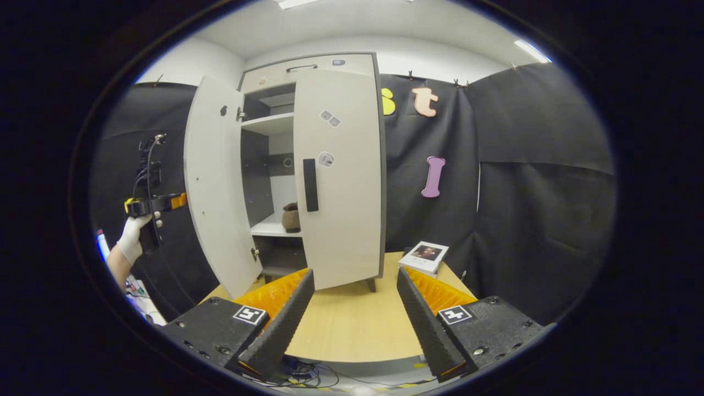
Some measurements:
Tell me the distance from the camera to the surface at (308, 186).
roughly 44.8 centimeters
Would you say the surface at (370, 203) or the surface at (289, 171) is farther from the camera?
the surface at (289, 171)
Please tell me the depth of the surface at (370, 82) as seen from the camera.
roughly 44.8 centimeters
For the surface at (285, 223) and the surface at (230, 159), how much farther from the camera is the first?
roughly 12.7 centimeters
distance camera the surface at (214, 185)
roughly 38.2 centimeters
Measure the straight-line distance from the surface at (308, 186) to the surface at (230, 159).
roughly 29.7 centimeters
